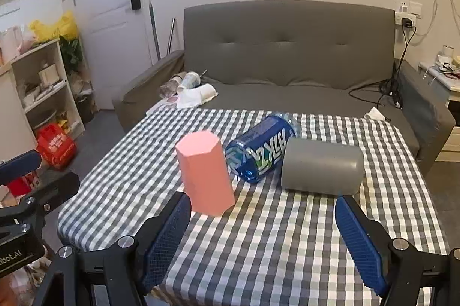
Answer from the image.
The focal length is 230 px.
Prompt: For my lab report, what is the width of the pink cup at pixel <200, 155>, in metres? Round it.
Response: I'd put it at 0.05 m.

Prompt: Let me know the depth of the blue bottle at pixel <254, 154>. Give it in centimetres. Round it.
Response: Maybe 29 cm.

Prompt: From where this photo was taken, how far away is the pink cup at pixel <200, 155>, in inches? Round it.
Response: That's 9 in.

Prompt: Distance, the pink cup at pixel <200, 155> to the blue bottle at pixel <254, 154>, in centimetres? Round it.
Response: About 8 cm.

